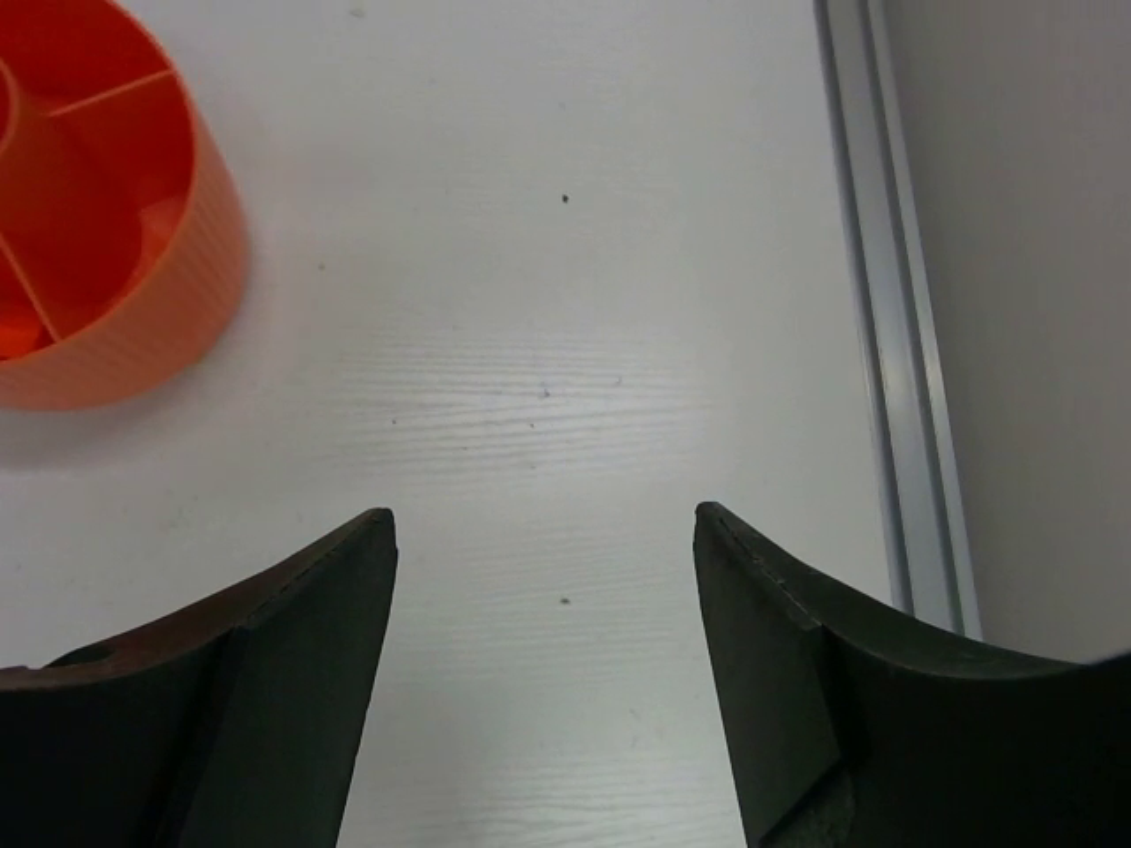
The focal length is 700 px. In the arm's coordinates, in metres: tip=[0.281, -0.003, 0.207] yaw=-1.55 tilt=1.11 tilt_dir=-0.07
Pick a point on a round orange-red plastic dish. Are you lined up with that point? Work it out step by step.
Round orange-red plastic dish: pixel (124, 242)
Where the gripper would land if it went straight down: (487, 559)
Offset right in the picture: about -0.155 m
Offset up in the picture: about 0.126 m
Picture right, in the arm's axes = (cos(yaw), sin(yaw)) = (cos(-1.55), sin(-1.55)) = (0.021, -1.000)
Picture up, in the arm's axes = (-sin(yaw), cos(yaw)) = (1.000, 0.021)
Move = offset right * picture right + offset up * picture up = -0.155 * (0.021, -1.000) + 0.126 * (1.000, 0.021) = (0.123, 0.158) m
New position = tip + move = (0.281, -0.003) + (0.123, 0.158) = (0.404, 0.155) m
Distance to move = sqrt(0.123^2 + 0.158^2) = 0.200 m
Lined up (within 0.02 m)? 0.200 >= 0.02, so no
